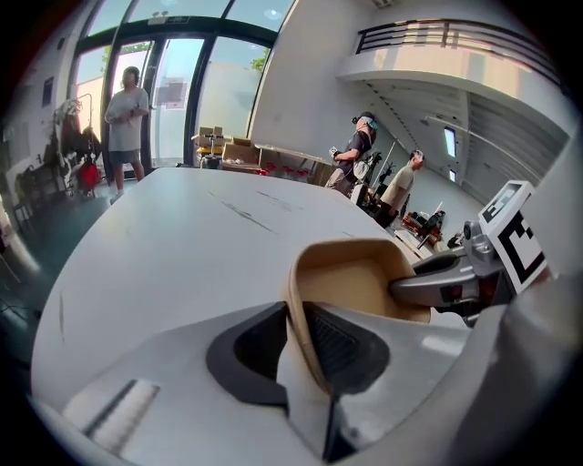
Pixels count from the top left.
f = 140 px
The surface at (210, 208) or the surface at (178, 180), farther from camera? the surface at (178, 180)
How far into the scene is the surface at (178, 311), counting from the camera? 9.7 centimetres
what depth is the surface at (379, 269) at 14.9 centimetres
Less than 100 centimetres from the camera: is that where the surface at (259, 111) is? no
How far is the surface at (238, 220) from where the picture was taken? 22.8 centimetres
